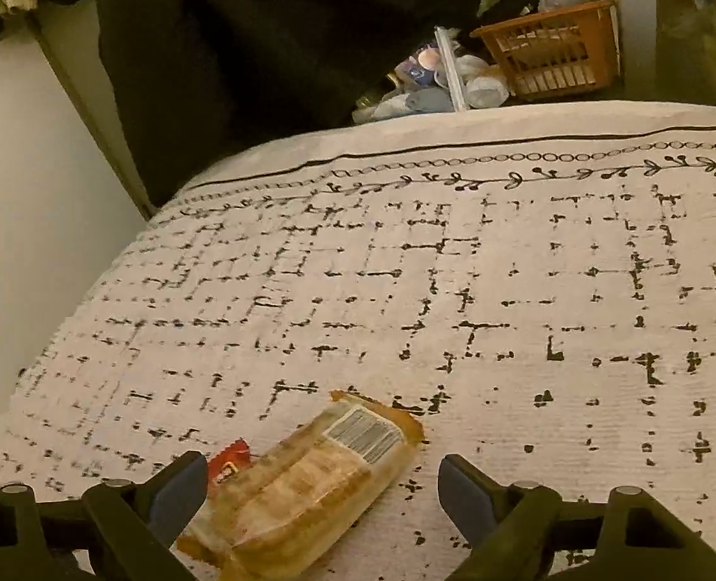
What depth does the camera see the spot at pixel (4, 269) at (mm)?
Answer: 1054 millimeters, roughly.
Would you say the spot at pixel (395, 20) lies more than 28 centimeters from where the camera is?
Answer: yes
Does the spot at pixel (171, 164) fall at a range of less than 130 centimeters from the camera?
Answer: yes
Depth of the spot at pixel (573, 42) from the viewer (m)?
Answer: Around 0.361 meters.
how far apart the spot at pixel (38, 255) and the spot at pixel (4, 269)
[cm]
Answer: That's roughly 11.9 centimeters.
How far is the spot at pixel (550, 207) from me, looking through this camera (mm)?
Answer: The depth is 260 millimeters.
